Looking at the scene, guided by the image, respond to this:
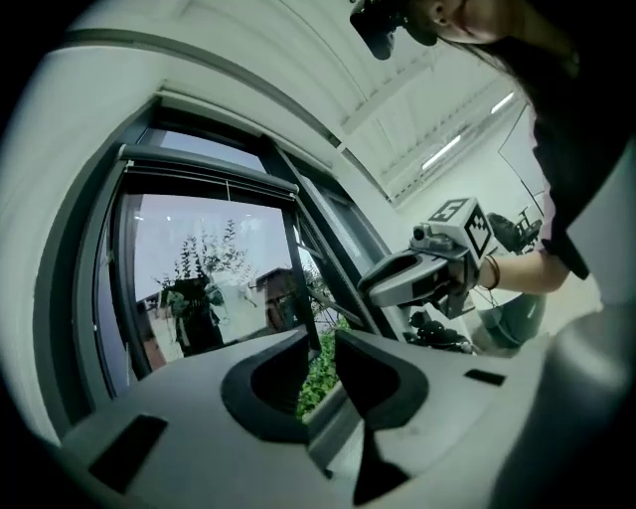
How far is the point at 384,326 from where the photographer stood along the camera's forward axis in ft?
1.697

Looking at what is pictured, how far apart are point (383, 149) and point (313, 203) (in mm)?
2238

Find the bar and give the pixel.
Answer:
(331, 431)

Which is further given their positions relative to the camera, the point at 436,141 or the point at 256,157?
the point at 436,141

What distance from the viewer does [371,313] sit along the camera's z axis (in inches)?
21.26

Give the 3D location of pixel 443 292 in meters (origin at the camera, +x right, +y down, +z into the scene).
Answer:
(0.147, 0.045, 0.146)

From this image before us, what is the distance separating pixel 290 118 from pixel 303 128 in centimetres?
15.5

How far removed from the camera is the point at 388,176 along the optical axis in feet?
8.505

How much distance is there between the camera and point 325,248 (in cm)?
60.6

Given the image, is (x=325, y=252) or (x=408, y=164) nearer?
(x=325, y=252)

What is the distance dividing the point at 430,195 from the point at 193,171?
443.0 cm

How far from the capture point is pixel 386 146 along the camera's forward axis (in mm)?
1978

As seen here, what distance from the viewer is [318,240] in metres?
0.622

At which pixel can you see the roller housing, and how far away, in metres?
(209, 170), 0.380 metres

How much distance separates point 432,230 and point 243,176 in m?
0.589

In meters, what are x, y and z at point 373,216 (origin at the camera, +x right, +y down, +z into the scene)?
(0.488, -0.357, 1.311)

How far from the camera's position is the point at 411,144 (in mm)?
2117

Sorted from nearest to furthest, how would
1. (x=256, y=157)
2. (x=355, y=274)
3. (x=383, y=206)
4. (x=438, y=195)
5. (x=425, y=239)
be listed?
(x=425, y=239) < (x=355, y=274) < (x=256, y=157) < (x=383, y=206) < (x=438, y=195)

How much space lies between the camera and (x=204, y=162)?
36.2 cm
